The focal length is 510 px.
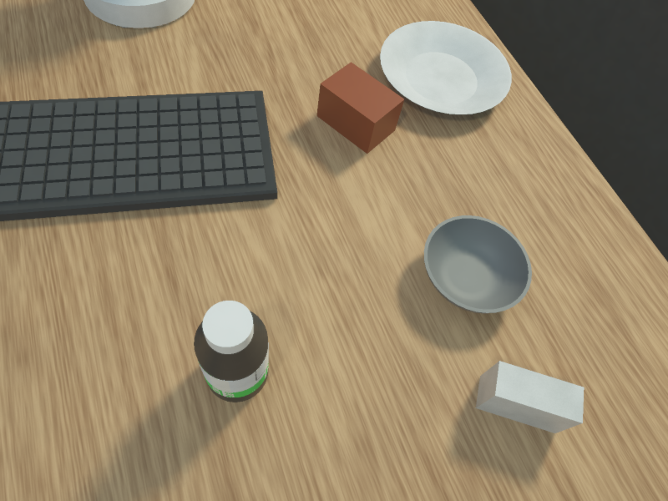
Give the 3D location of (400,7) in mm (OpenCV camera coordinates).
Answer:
(83, -305, 642)

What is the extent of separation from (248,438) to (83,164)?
279 mm

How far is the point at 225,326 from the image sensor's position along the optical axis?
30.8 cm

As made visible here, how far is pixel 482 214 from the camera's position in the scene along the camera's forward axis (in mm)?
496

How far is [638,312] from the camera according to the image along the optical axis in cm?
46.1

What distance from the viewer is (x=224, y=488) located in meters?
0.355

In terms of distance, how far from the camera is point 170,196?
0.451m

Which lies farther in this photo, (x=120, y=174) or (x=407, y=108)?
(x=407, y=108)

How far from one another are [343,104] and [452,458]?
32.6cm

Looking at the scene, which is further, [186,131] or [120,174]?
[186,131]

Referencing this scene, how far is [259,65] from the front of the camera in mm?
564

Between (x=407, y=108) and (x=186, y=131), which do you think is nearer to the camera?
(x=186, y=131)

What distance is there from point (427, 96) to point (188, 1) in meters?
0.292

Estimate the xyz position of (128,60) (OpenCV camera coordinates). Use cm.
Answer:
(-22.0, -20.3, 54.6)

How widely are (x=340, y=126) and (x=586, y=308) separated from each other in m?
0.289

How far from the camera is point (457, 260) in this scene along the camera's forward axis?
463 millimetres

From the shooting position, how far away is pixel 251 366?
1.074ft

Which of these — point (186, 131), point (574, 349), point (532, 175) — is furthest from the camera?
point (532, 175)

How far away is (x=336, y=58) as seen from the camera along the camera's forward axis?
1.913ft

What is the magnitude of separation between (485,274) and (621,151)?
1.152 ft

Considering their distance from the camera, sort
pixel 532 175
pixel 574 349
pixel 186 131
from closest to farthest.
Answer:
pixel 574 349, pixel 186 131, pixel 532 175

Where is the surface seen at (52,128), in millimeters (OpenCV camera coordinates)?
(-261, -113, 474)

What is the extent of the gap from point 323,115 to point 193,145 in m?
0.137
